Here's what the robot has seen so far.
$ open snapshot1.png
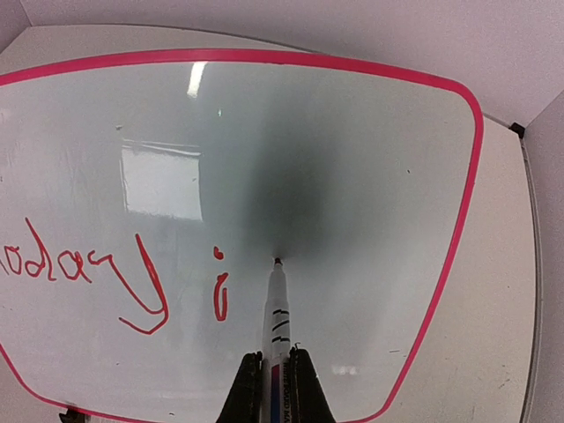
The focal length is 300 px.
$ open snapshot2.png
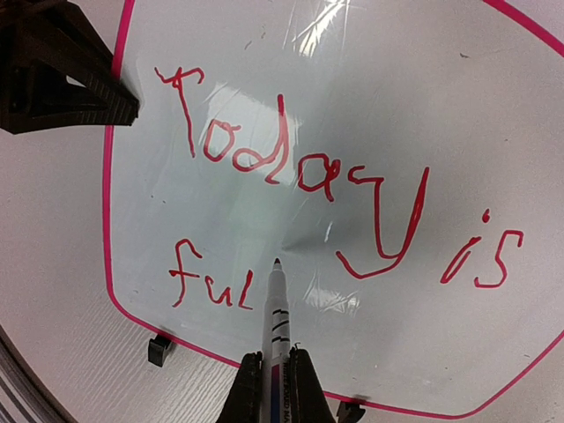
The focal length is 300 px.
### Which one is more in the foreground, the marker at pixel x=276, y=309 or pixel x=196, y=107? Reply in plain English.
Between the marker at pixel x=276, y=309 and pixel x=196, y=107, the one that comes first in depth is the marker at pixel x=276, y=309.

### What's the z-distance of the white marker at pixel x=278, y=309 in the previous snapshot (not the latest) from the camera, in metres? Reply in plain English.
The estimated depth of the white marker at pixel x=278, y=309 in the previous snapshot (not the latest) from the camera is 0.11 metres.

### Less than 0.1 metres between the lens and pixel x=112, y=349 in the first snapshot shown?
No

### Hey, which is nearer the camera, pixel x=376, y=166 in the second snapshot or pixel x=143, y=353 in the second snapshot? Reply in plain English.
Comparing pixel x=376, y=166 in the second snapshot and pixel x=143, y=353 in the second snapshot, the smaller distance from the camera belongs to pixel x=376, y=166 in the second snapshot.

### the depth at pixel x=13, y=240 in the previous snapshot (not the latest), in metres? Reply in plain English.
In camera coordinates, pixel x=13, y=240 in the previous snapshot (not the latest) has a depth of 0.15 metres.

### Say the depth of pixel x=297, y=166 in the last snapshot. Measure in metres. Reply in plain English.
Looking through the camera, pixel x=297, y=166 in the last snapshot is about 0.14 metres away.

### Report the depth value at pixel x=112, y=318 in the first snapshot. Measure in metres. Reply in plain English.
The camera is separated from pixel x=112, y=318 in the first snapshot by 0.17 metres.

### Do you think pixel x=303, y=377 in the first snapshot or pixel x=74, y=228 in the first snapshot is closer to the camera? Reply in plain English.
Comparing pixel x=303, y=377 in the first snapshot and pixel x=74, y=228 in the first snapshot, the smaller distance from the camera belongs to pixel x=303, y=377 in the first snapshot.

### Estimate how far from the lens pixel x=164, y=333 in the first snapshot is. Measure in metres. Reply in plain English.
The range from the camera to pixel x=164, y=333 in the first snapshot is 0.17 metres.

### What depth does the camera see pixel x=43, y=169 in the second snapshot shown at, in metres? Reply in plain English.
Pixel x=43, y=169 in the second snapshot shown is at a depth of 0.29 metres.

